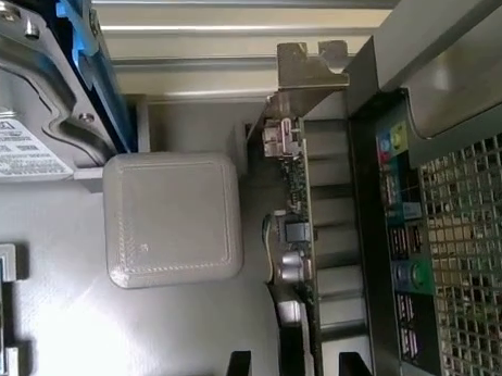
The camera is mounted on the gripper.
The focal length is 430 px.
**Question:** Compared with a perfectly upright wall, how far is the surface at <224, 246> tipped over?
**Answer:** 88°

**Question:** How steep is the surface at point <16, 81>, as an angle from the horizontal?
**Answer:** 90°

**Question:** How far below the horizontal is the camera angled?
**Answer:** 75°

